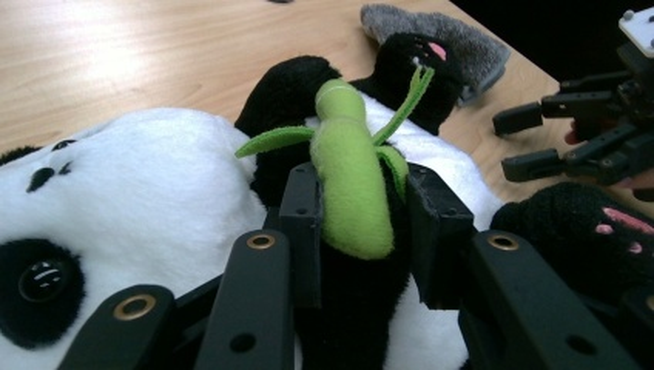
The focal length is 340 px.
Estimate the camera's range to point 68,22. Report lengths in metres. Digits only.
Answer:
0.262
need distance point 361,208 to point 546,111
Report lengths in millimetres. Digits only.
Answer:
312
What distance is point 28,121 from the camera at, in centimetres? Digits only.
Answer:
20.8
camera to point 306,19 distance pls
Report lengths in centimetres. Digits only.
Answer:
35.7
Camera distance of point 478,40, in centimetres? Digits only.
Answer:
32.3
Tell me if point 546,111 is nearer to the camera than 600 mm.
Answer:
Yep
